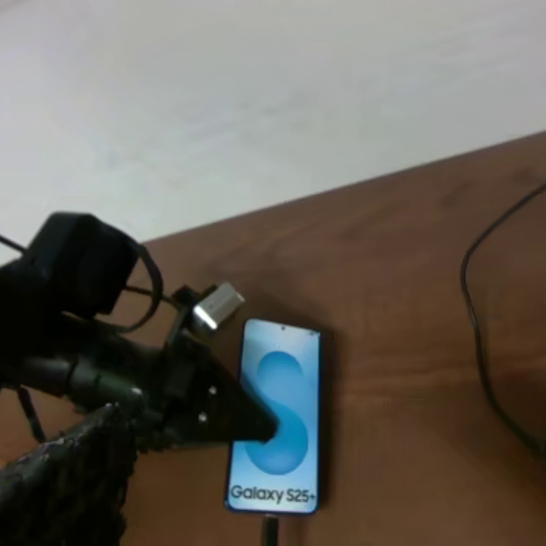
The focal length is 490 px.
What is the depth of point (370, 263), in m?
0.584
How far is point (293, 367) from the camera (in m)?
0.426
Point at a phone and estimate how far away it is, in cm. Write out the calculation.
Position in the image: (273, 467)
Endpoints: (270, 513), (287, 324)
Span in pixels = sqrt((287 - 270)^2 + (513 - 324)^2) = 190 px
Physical span: about 15.2 cm
Distance = focal length * physical span / span in pixels = 490 * 15.2 / 190 = 39.2 cm
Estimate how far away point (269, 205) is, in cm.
71.7
